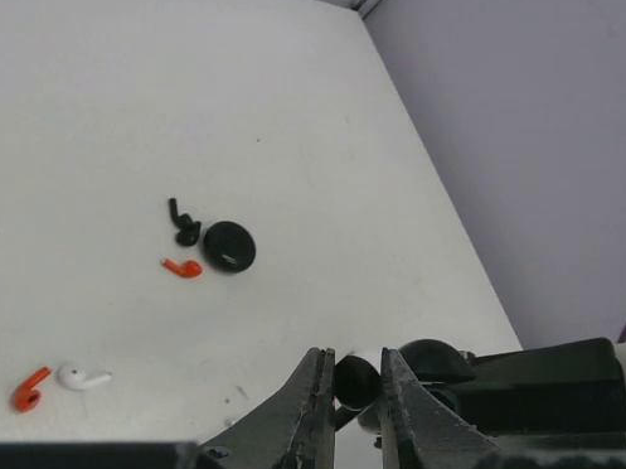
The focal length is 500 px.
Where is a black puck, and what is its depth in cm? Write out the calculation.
Pixel: (229, 250)
Edges: (203, 246), (255, 246)
Span in the image = 255 - 203 = 52 px
Physical span ≈ 4.7 cm
Distance = focal length * physical span / span in the image = 500 * 4.7 / 52 = 45.2 cm
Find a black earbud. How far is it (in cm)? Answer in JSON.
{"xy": [188, 235], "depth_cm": 42.5}
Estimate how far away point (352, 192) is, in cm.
61.6
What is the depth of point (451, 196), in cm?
82.5
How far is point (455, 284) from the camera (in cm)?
70.5
